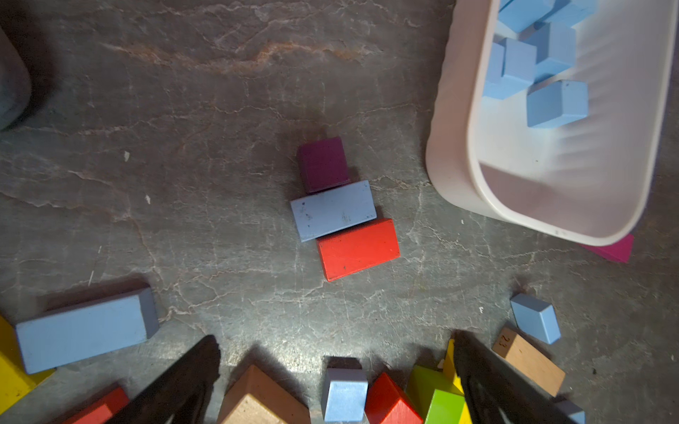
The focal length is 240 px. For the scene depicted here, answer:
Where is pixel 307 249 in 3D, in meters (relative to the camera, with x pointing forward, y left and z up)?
(0.185, 0.022, -0.029)

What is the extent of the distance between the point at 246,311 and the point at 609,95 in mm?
342

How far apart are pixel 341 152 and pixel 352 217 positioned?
0.045m

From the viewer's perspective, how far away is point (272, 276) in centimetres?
17.9

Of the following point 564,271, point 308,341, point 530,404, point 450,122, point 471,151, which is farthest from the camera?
point 564,271

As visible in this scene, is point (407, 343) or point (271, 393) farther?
point (407, 343)

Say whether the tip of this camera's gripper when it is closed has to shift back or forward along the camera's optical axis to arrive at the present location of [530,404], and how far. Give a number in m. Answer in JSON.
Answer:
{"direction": "back", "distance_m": 0.034}

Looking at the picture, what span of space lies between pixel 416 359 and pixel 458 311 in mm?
56

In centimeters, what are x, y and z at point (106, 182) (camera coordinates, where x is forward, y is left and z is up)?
(15.4, 14.9, 1.7)

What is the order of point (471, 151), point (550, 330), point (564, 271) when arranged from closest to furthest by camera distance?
1. point (471, 151)
2. point (550, 330)
3. point (564, 271)

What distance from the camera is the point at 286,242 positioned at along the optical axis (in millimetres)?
181

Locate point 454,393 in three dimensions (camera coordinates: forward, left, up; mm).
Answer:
(184, -91, -132)

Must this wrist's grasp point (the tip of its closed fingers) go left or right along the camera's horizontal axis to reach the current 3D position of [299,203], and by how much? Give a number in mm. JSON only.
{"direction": "left", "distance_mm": 26}

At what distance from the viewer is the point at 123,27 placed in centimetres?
15.5

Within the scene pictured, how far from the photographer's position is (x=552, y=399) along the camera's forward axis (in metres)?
0.246

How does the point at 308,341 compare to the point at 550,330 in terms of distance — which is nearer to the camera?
the point at 308,341

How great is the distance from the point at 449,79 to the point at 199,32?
0.600ft

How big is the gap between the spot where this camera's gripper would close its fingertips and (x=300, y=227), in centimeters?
8.7

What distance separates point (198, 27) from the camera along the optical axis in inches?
6.51

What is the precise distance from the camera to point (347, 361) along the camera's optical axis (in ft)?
0.634

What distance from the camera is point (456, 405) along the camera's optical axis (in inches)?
7.19

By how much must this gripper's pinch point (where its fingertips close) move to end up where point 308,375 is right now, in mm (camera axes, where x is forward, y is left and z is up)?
(91, 22, -71)

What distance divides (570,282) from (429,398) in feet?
0.650

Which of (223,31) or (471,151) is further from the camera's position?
(223,31)

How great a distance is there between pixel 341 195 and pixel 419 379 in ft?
0.513

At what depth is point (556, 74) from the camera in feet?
0.703

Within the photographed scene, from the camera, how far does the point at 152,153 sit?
0.160 m
